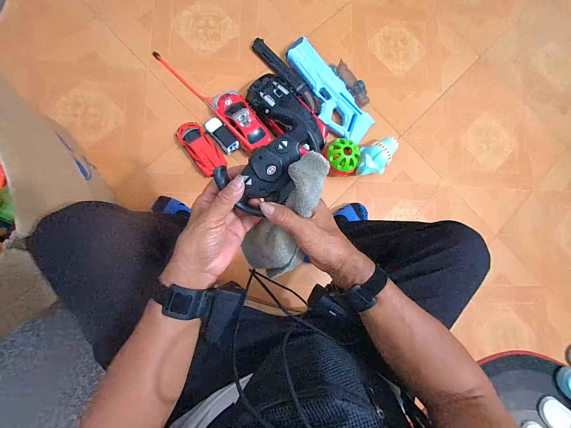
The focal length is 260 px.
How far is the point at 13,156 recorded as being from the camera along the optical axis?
390 mm

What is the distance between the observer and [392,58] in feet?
3.169

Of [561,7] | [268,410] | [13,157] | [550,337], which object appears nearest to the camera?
[268,410]

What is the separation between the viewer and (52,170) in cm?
45.3

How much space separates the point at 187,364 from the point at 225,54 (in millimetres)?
928

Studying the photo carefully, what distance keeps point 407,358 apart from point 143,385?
0.998 feet

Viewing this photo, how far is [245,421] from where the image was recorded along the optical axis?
0.954 ft

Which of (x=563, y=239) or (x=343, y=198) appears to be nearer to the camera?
(x=343, y=198)

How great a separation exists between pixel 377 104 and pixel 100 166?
0.952 metres

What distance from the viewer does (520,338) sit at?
0.910 m

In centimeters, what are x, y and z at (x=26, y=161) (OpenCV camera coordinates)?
(-41.0, -8.2, 40.7)

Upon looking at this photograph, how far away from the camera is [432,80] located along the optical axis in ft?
3.179

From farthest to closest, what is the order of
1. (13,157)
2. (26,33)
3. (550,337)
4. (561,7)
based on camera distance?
(561,7) → (550,337) → (26,33) → (13,157)

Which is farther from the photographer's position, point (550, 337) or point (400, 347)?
point (550, 337)

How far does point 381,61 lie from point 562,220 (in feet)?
3.074

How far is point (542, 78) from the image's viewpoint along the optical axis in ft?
3.340

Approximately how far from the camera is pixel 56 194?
1.438 feet

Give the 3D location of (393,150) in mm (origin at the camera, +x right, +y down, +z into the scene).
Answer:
(352, -206, 836)

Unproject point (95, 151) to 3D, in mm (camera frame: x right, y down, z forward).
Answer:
(-590, -194, 798)

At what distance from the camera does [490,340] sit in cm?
89.1

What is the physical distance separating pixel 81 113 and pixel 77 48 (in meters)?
0.209

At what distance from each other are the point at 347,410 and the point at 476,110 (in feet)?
3.709

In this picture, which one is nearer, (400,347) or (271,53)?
(400,347)
